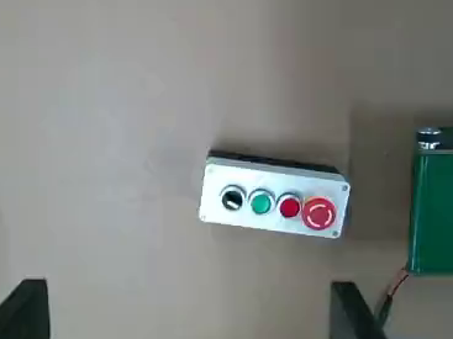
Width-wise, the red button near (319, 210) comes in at 38 millimeters.
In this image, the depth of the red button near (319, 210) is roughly 541 millimeters.
